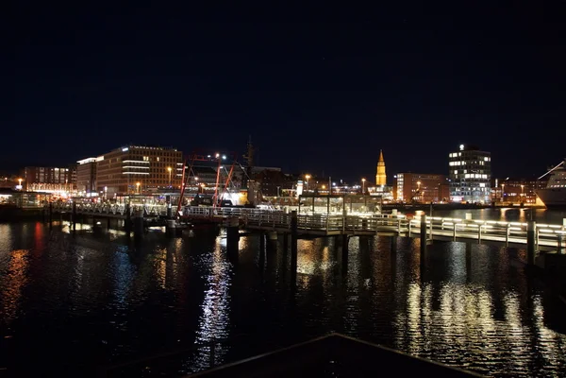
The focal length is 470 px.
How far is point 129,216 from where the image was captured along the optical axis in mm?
61781

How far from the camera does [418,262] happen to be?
139 feet

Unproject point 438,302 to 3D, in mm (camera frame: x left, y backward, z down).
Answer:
(-8779, -26656, 6431)

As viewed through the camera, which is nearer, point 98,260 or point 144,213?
point 98,260

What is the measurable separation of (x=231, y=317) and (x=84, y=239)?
43.7 metres

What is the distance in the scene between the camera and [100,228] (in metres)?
77.8

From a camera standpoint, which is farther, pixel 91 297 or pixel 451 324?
pixel 91 297

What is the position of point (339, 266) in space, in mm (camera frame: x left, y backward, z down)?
(-4613, -38719, 6395)

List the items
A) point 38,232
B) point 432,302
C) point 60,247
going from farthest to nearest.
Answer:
point 38,232 → point 60,247 → point 432,302

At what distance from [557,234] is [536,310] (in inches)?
226

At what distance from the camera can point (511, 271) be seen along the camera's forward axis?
121 feet

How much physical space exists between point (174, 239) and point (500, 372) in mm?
45102

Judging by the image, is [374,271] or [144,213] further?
[144,213]

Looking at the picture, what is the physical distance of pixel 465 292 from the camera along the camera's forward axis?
29438 mm

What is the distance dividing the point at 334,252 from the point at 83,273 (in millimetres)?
23295

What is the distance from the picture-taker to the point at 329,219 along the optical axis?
3631 cm

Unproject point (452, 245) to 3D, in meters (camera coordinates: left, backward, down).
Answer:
(-19.93, -55.47, 6.61)

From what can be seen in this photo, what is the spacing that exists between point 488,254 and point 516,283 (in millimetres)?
15484

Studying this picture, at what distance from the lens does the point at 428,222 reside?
3347 cm

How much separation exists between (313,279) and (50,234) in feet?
156

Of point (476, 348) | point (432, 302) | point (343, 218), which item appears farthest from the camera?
point (343, 218)

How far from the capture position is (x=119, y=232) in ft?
231

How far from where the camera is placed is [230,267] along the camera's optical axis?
3800 cm
